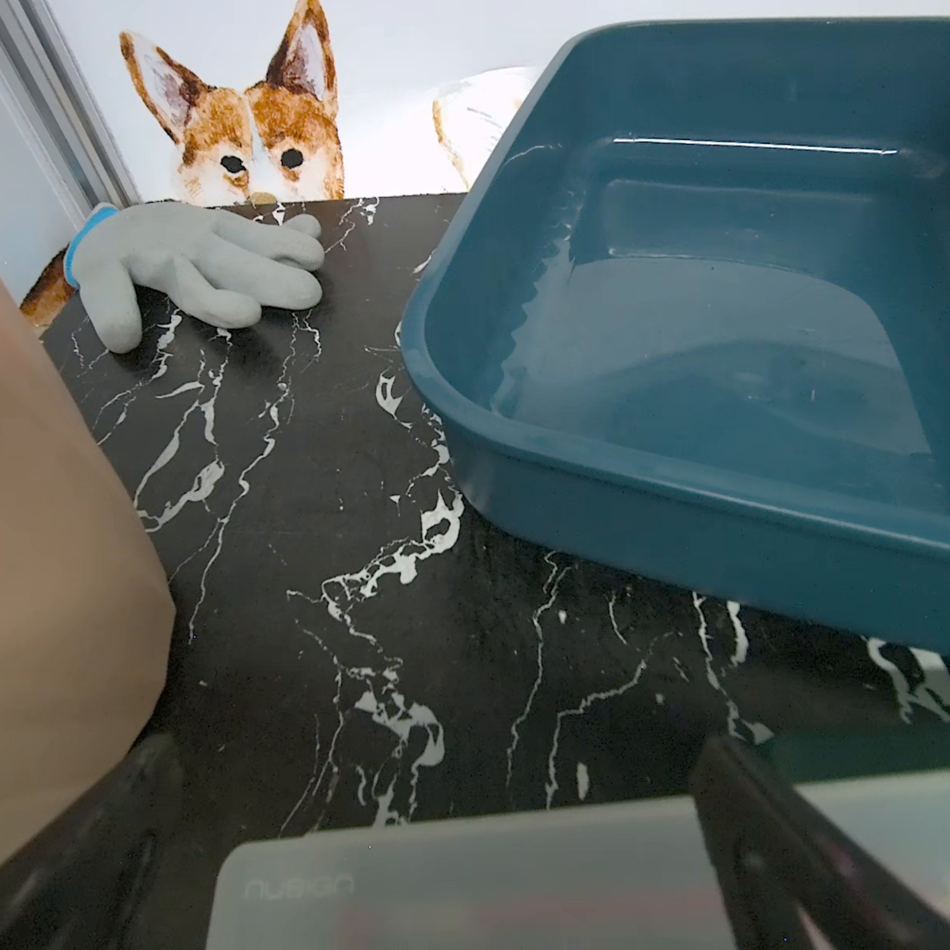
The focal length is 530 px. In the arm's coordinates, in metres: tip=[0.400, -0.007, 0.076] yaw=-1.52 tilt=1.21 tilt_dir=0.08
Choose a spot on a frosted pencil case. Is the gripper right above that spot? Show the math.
Frosted pencil case: pixel (457, 888)
Spot straight below the gripper: (454, 809)
Gap right in the image ≈ 0.001 m
Gap up in the image ≈ -0.014 m
Image right, in the arm's axes = (cos(yaw), sin(yaw)) = (cos(-1.52), sin(-1.52)) = (0.051, -0.999)
Image up, in the arm's axes = (-sin(yaw), cos(yaw)) = (0.999, 0.051)
Move = gap right · image right + gap up · image up = 0.001 · (0.051, -0.999) + (-0.014) · (0.999, 0.051) = (-0.014, -0.002) m
Target = tip + move = (0.400, -0.007) + (-0.014, -0.002) = (0.386, -0.009) m
Length of the move = √((-0.014)² + (-0.002)²) = 0.014 m
Lined up (within 0.02 m)? 0.014 < 0.02, so yes
